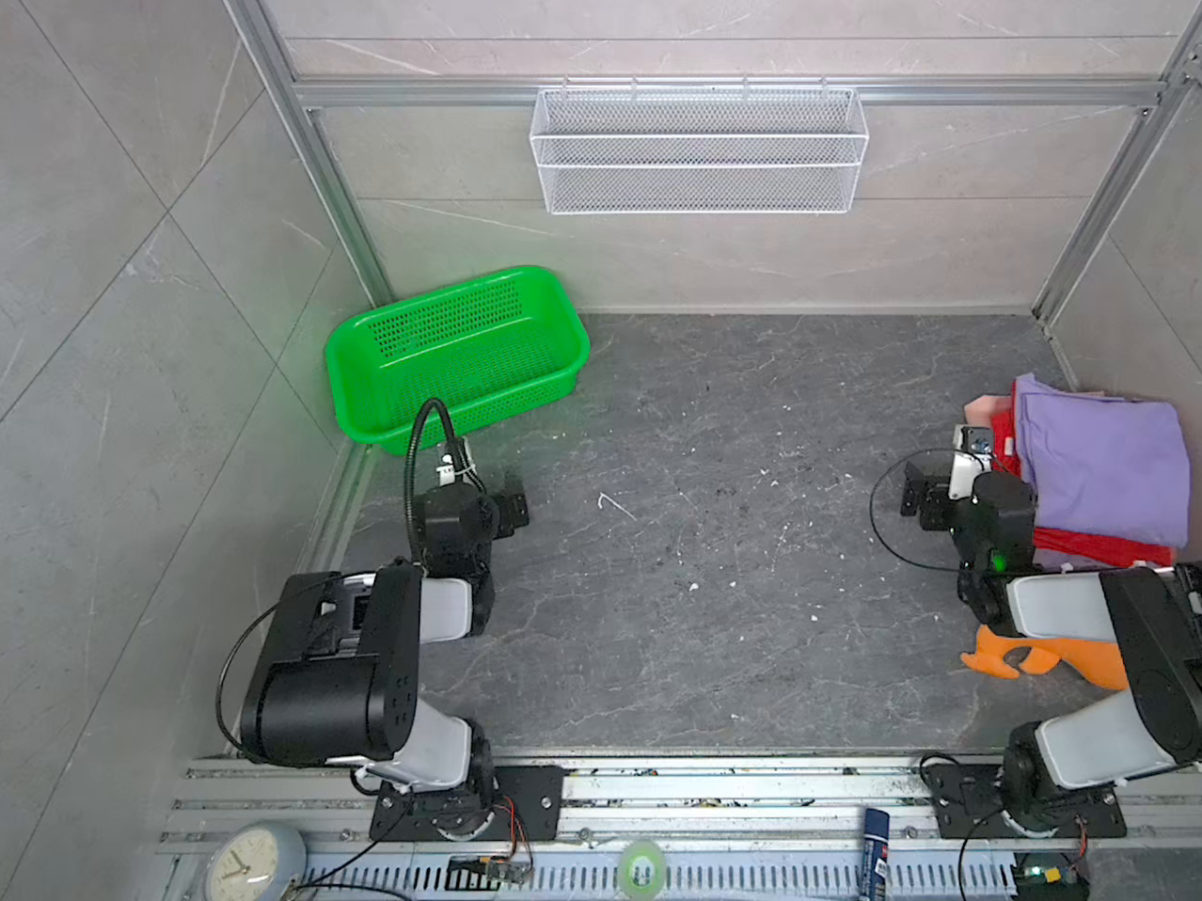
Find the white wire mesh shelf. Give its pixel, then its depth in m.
(807, 167), 1.005 m
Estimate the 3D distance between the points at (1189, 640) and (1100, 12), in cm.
78.1
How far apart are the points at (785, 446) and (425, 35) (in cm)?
75.6
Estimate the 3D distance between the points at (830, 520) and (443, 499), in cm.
52.8
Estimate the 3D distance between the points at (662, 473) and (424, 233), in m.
0.563
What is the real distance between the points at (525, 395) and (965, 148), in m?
0.755
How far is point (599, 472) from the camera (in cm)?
102.4
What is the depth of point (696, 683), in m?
0.834
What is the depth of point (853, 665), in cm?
85.0
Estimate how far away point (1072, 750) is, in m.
0.614
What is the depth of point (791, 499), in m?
0.999
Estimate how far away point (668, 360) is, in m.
1.164
